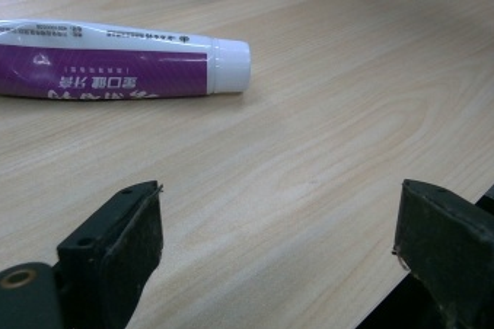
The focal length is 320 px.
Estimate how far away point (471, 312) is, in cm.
6.6
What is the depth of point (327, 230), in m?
0.145
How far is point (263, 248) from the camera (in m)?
0.135
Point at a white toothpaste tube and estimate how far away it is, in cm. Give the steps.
Location: (59, 60)
Endpoints: (95, 97), (99, 25)
Span in pixels = √((99 − 95)² + (97 − 25)²) = 72 px
Real span ≈ 3.5 cm
Distance from the camera = focal length × real span / span in pixels = 320 × 3.5 / 72 = 15.6 cm
